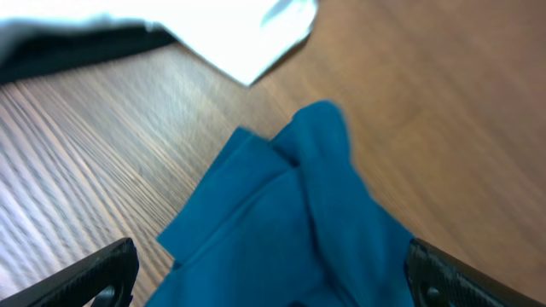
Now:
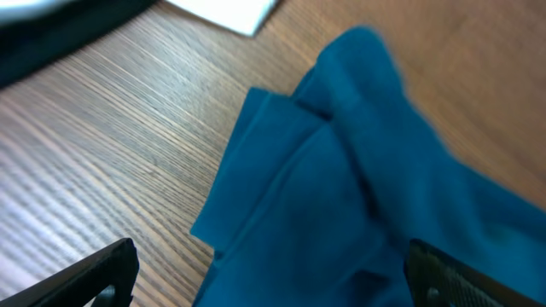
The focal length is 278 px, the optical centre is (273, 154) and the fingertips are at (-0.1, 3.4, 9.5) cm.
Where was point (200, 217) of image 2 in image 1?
[167, 229]
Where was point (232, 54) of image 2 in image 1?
[229, 97]
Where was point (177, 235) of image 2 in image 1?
[142, 242]
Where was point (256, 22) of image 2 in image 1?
[253, 77]
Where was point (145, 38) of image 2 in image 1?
[160, 68]
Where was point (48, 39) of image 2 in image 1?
[79, 51]
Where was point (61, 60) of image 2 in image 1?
[85, 68]
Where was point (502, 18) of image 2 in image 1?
[449, 116]
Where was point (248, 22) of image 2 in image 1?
[248, 75]
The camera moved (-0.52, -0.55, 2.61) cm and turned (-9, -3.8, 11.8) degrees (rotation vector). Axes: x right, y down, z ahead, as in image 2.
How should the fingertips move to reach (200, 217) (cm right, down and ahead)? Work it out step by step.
Match in image 1: (167, 229)
Lens distortion: small
With the camera's turn undone = (167, 229) rotated by (9, 3.8, -11.8) degrees = (203, 200)
Shift in y = 200 − 217 = -17 px
Pixels from centre = 200 − 154 = 46 px
Depth = (focal length × move down − pixels from centre × move ahead) ÷ shift = (278 × (-0.55) − 46 × 2.61) ÷ (-17) = (-152.9 − 120.06) ÷ (-17) = -272.96 ÷ (-17) = 16.1 cm
Right of the camera = (x − centre x) × depth ÷ focal length = (200 − 273) × 16.1 ÷ 278 = -4.2 cm
Down from the camera = (y − centre y) × depth ÷ focal length = (217 − 154) × 16.1 ÷ 278 = 3.6 cm
From the fingertips = (right, down, depth) − fingertips = (-4.2, 3.6, 16.1) − (-0.1, 3.4, 9.5) = (-4.1, 0.2, 6.6) cm
Between the fingers? no
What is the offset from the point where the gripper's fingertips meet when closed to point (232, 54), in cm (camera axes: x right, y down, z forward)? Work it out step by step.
Match in image 1: (229, 97)
Lens distortion: small
With the camera's turn undone = (229, 97) rotated by (9, 3.8, -11.8) degrees = (231, 60)
Shift in y = 60 − 54 = 6 px, too small to triangulate
Depth by eye ≈ 16.7 cm
Right of the camera = (x − centre x) × depth ÷ focal length = (232 − 273) × 16.7 ÷ 278 = -2.5 cm
Down from the camera = (y − centre y) × depth ÷ focal length = (54 − 154) × 16.7 ÷ 278 = -6.0 cm
From the fingertips = (right, down, depth) − fingertips = (-2.5, -6.0, 16.7) − (-0.1, 3.4, 9.5) = (-2.4, -9.4, 7.2) cm
Between the fingers? no
